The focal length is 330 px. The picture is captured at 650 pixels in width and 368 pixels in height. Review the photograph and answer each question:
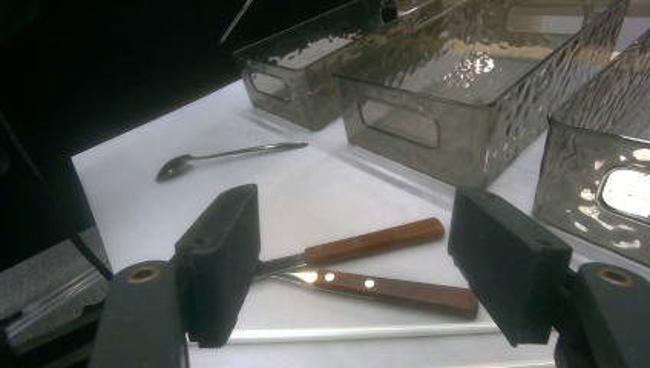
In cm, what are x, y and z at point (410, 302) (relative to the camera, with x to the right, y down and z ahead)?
(5.0, 6.9, 19.4)

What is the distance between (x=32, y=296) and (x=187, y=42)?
1081 mm

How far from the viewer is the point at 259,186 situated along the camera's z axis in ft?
1.083

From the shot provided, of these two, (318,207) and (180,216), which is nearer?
(318,207)

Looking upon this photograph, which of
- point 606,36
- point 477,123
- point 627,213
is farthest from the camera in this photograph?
point 606,36

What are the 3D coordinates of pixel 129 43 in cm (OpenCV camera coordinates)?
(-52.4, -37.7, 88.8)

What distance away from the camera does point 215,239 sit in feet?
0.232

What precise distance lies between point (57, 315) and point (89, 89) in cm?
77.6

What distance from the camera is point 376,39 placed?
1.298 feet

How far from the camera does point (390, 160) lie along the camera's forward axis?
0.315 metres

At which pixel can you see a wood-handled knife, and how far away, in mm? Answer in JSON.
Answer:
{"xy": [376, 239], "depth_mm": 232}

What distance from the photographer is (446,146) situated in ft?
0.817

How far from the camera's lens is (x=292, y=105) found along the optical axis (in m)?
0.389

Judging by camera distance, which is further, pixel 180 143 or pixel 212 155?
pixel 180 143

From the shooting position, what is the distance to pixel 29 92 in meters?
0.915

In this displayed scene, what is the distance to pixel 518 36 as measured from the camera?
411mm

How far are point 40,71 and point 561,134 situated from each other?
1.176 m

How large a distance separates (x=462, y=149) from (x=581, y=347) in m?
0.194
